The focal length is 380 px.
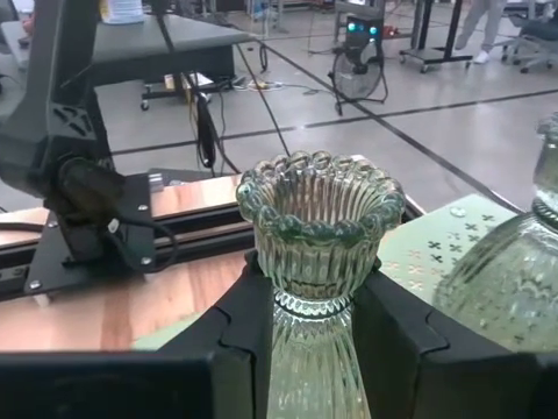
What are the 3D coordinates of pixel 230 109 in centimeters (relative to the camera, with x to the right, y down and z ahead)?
(-43.7, -90.1, 343.2)

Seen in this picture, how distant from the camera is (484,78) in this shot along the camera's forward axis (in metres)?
4.076

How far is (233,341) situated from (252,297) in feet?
0.058

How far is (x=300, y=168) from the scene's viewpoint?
0.113 m

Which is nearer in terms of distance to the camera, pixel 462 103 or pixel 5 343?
pixel 5 343

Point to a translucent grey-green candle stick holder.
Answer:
[313, 221]

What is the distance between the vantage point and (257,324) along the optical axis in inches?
2.67

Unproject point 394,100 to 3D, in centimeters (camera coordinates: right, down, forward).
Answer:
(109.1, -102.3, 356.3)

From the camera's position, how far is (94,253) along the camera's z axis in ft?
1.276

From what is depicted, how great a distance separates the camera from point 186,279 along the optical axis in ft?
1.312

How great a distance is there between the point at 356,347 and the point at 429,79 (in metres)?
4.541

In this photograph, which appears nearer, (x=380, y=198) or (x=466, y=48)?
(x=380, y=198)

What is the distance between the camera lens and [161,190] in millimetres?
552

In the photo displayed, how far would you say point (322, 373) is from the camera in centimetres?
10.1

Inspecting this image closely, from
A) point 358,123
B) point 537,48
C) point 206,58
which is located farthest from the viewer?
point 537,48

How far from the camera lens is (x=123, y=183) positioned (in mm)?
387

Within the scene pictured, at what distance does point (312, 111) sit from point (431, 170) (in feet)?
4.293

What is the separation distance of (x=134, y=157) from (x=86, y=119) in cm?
245.0
